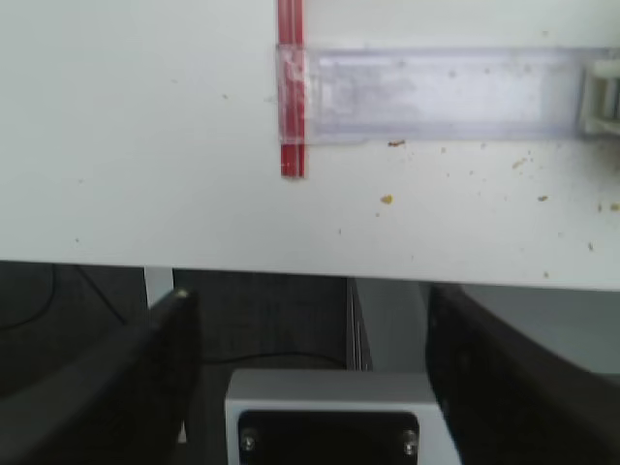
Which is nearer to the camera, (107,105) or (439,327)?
(439,327)

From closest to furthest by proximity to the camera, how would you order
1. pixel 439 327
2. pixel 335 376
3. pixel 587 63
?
pixel 439 327
pixel 587 63
pixel 335 376

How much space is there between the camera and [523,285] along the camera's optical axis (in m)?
0.224

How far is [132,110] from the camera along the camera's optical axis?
0.210 metres

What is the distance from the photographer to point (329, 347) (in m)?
1.029

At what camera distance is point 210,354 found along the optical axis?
1.069m

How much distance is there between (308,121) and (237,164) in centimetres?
3.8

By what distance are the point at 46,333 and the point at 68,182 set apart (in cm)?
101.3

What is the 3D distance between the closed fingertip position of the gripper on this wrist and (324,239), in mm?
103

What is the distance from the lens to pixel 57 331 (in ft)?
3.491

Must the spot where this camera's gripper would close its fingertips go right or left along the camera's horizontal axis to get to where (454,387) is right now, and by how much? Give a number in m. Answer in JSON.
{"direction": "right", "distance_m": 0.030}

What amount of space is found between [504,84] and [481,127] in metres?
0.018

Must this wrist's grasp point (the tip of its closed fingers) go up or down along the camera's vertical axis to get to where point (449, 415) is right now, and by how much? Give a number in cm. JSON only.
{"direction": "down", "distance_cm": 1.7}

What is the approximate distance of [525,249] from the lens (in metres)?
0.216

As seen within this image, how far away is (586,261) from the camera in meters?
0.216

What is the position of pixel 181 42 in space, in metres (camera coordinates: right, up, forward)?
(-0.054, 0.070, 0.198)

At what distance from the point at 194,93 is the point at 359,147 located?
0.247 feet

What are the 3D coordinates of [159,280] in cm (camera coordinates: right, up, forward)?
(-31.2, -14.4, 97.9)

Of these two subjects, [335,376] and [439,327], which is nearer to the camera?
[439,327]

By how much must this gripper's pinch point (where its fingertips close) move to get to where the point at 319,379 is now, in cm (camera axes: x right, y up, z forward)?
(0.3, -5.6, 11.5)

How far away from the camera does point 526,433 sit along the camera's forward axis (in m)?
0.070

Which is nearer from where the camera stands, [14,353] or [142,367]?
[142,367]

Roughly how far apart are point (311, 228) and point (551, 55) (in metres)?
0.122

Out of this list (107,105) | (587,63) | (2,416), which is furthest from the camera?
(107,105)

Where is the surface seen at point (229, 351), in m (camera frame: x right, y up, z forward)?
(-0.183, -0.314, 1.062)

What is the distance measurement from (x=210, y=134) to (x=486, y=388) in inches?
6.31

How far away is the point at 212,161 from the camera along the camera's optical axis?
21.5 centimetres
